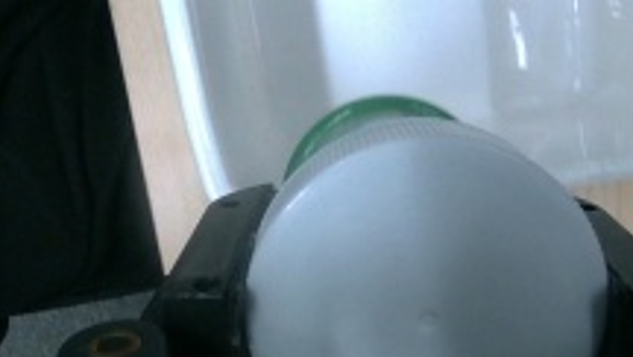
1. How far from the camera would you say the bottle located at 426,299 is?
8.0 centimetres
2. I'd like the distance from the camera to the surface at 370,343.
8.1 centimetres
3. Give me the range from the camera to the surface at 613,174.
30.9 centimetres
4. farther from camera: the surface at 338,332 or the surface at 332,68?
The surface at 332,68
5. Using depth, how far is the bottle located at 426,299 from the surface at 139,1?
24.6 centimetres
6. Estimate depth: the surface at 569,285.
8.0 centimetres
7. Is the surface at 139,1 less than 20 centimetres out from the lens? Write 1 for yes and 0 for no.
0
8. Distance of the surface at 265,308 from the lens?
8.2 centimetres
